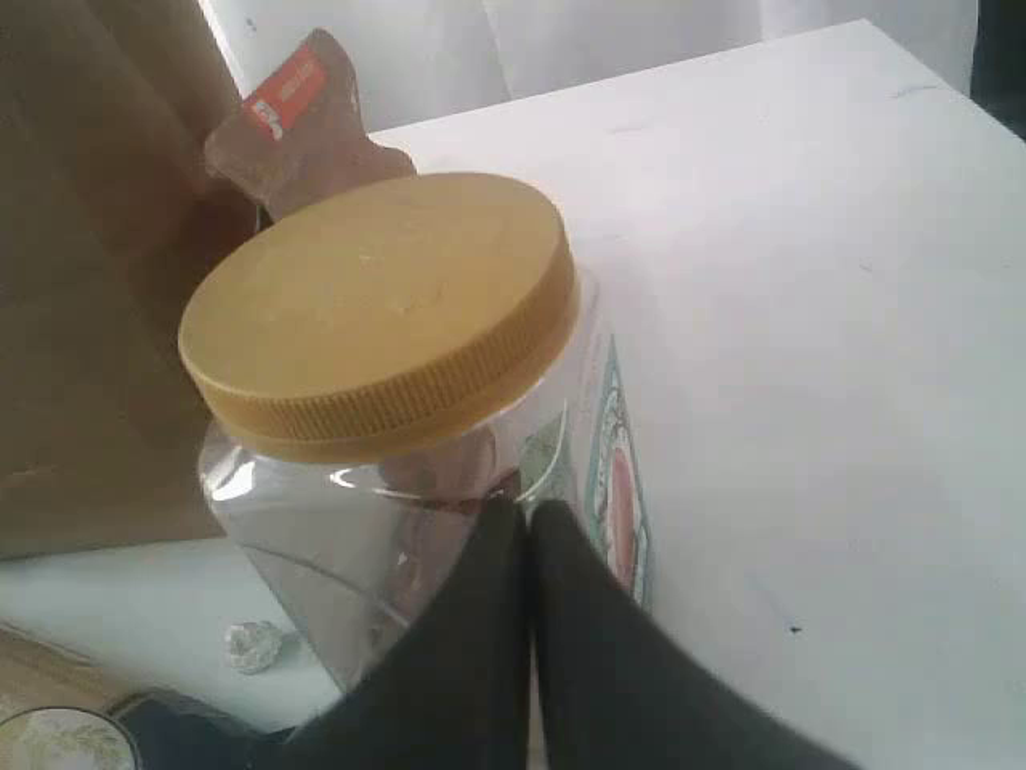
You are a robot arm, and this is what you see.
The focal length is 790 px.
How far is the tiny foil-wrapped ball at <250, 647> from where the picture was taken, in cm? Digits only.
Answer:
31.5
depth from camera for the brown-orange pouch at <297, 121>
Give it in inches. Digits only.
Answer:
10.6
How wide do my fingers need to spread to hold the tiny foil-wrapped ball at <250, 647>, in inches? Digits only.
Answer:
0.9
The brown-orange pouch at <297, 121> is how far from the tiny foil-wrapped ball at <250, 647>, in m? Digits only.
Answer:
0.203
